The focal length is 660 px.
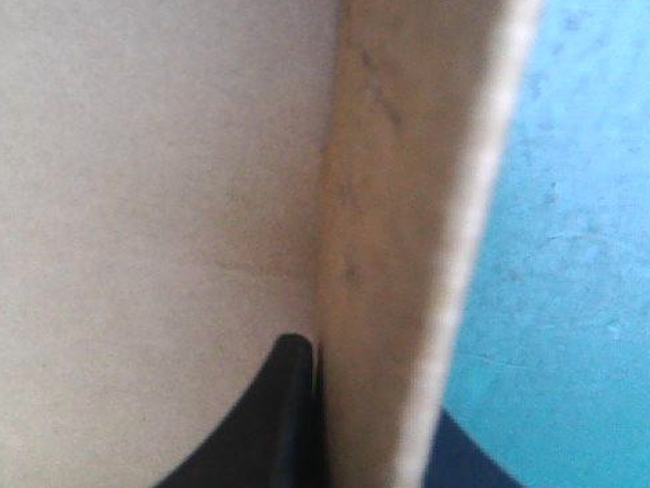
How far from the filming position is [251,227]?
154 millimetres

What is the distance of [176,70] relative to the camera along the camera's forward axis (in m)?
0.144

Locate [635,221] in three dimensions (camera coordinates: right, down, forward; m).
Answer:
(0.073, -0.005, 0.155)

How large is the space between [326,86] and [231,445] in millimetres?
85

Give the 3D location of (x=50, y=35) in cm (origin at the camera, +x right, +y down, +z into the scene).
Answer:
(-5.9, -4.5, 14.2)

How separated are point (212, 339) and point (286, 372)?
6.5 centimetres

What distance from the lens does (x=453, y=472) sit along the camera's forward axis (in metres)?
0.078

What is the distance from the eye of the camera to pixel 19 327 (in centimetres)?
16.5

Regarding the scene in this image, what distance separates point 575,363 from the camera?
0.167 meters

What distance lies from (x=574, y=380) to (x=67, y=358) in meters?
0.126

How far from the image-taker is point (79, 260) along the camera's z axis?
159 mm

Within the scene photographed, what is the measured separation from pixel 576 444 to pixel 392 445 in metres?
0.111

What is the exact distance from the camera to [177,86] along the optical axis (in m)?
0.145

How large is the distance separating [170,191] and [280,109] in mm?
32

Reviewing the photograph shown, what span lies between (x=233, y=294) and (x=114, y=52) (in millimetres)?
61

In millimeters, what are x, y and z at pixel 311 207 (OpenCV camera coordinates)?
(-3, -9, 152)

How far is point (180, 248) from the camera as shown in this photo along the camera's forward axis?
0.157m

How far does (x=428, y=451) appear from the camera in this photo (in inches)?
3.23
